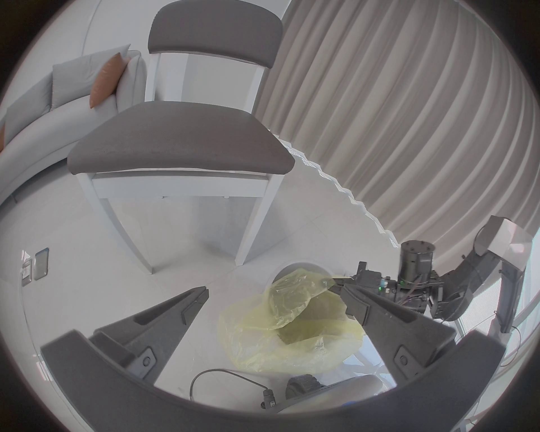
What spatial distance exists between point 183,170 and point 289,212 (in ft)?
2.281

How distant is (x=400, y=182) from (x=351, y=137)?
577 mm

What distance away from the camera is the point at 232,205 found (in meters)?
0.741

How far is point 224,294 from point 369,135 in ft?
5.018

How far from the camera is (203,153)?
17.7cm

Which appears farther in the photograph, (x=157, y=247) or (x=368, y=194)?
(x=368, y=194)

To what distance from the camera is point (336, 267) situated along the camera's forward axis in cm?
69.5

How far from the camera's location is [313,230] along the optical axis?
0.819 meters

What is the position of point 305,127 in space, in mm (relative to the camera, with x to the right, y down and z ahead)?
(369, -952, 1399)

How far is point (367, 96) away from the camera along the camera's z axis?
2.823ft

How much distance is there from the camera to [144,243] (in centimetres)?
45.3

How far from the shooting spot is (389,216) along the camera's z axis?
1086 mm

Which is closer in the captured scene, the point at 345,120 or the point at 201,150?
the point at 201,150

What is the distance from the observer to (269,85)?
4.826 ft

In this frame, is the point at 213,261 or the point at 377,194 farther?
the point at 377,194

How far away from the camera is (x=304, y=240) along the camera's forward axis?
744mm

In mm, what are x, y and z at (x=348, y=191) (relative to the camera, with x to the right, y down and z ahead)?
(765, -241, 1331)

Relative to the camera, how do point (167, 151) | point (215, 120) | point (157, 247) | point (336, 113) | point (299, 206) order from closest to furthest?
point (167, 151), point (215, 120), point (157, 247), point (299, 206), point (336, 113)

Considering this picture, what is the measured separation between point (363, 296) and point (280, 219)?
72.1 centimetres

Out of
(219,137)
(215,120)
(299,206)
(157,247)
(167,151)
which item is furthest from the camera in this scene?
(299,206)

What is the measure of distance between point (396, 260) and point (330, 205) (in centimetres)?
72.6

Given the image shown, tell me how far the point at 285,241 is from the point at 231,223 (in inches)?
10.68

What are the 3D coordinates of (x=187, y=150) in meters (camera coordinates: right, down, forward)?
(-0.111, -0.088, 0.168)
